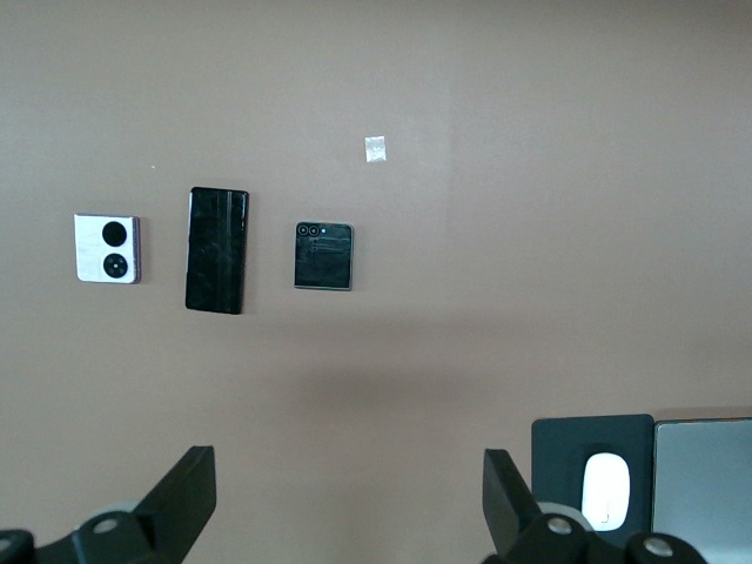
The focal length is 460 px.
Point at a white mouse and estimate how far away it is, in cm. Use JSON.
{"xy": [603, 491], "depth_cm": 59.8}
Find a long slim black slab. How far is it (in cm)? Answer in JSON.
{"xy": [216, 250], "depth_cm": 57.3}
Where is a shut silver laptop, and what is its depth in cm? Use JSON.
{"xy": [704, 489], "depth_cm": 59.7}
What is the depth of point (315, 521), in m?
0.63
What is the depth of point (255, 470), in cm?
62.5
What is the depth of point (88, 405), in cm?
61.7
